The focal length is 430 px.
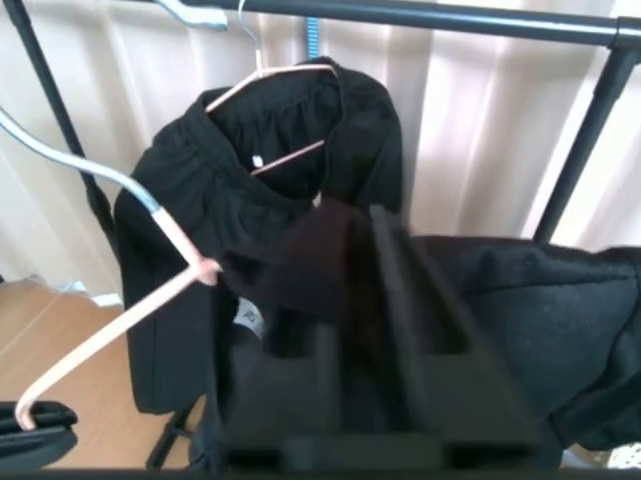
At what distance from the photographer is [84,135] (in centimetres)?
107.7

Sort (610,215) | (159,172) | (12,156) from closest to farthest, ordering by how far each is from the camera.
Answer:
(159,172) → (610,215) → (12,156)

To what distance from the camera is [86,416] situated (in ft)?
4.438

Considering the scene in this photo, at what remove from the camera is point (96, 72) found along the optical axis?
95.4 centimetres

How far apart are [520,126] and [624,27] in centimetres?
28.2

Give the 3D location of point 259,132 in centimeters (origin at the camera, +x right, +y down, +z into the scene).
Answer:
(-9.0, -15.9, 63.9)

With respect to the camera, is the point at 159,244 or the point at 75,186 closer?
the point at 159,244

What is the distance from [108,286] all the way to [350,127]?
1.315 m

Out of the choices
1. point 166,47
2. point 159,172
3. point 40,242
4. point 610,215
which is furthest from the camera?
point 40,242

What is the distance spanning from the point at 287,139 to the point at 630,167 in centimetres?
52.4

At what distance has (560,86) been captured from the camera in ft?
1.910

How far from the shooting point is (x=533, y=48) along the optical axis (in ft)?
1.921

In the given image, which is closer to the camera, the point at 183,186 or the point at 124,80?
the point at 183,186

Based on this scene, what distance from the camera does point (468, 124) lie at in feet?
2.252

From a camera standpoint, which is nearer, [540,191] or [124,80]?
[540,191]

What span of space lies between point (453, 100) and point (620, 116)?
9.21 inches

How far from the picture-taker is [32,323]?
1.586 m

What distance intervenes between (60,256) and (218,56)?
3.599ft

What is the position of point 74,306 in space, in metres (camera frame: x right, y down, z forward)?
(-0.946, 0.254, 1.646)

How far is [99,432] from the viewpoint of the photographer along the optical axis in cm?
132.6

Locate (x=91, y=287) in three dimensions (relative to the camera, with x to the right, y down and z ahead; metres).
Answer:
(-0.872, 0.180, 1.634)

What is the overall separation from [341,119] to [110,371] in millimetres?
1289

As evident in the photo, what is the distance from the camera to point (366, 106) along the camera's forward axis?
25.50 inches
